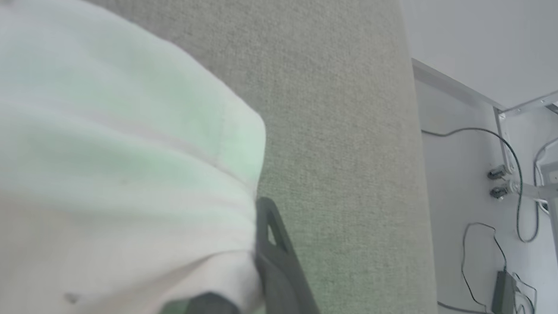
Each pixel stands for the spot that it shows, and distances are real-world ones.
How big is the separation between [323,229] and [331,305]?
4.3 cm

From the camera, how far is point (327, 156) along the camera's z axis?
20.2 centimetres

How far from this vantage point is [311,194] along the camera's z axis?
7.31 inches

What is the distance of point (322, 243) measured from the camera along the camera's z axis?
0.18 m

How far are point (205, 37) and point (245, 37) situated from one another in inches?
1.18

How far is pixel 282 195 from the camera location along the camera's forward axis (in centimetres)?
17.3

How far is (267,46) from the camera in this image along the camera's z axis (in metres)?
0.20

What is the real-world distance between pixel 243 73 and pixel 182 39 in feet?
0.13

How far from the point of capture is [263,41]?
201 mm

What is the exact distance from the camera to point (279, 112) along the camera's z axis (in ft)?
0.62

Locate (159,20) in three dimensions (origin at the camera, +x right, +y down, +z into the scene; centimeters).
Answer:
(-6.7, -7.7, 15.8)

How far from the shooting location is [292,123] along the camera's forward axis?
0.636ft

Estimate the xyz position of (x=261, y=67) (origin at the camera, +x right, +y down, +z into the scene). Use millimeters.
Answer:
(-12, -59, 192)
